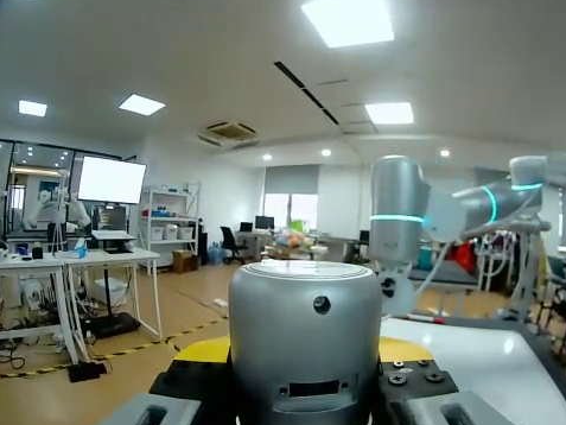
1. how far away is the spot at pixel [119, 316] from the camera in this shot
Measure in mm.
1903 millimeters.
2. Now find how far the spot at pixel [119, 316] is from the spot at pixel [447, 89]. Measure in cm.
415.9 centimeters.
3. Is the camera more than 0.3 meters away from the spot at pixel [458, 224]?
Yep.
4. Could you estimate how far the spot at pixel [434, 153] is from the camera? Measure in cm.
388.4 centimeters.
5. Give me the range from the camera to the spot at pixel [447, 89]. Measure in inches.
83.4 inches.
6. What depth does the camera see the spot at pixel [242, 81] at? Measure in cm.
261.3 centimeters.
